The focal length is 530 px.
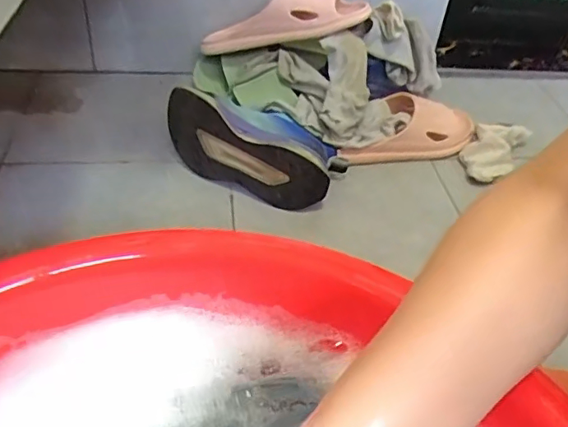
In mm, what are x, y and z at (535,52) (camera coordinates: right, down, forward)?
(522, -334, 1096)

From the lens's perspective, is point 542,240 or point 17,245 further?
point 17,245

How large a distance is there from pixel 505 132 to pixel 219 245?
571 mm

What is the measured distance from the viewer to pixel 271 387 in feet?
1.221

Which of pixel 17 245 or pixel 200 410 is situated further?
pixel 17 245

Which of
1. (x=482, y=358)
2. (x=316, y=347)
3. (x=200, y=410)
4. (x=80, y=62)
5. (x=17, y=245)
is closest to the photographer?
(x=482, y=358)

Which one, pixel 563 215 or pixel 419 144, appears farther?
pixel 419 144

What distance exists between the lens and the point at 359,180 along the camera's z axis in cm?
73.6

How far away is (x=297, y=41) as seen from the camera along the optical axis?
797 mm

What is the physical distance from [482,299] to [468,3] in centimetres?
89.3

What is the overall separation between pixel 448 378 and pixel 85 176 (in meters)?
0.577

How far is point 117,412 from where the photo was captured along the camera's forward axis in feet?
1.146

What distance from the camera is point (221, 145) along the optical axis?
0.672 metres

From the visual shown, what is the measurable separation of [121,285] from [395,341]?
0.727 feet

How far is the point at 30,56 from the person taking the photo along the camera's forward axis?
87.6cm

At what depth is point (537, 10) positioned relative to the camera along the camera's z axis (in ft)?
3.530

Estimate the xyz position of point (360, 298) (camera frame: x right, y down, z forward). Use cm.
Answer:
(5.6, 6.2, 38.7)

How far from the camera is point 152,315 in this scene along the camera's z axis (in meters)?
0.399

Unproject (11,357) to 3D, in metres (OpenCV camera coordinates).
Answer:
(-0.188, 0.099, 0.367)

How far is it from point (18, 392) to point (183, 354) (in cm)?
10.8

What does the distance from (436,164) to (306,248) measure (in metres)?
0.447

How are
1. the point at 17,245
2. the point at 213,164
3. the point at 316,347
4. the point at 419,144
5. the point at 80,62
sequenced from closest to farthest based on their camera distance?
the point at 316,347, the point at 17,245, the point at 213,164, the point at 419,144, the point at 80,62

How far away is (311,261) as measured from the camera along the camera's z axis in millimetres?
395
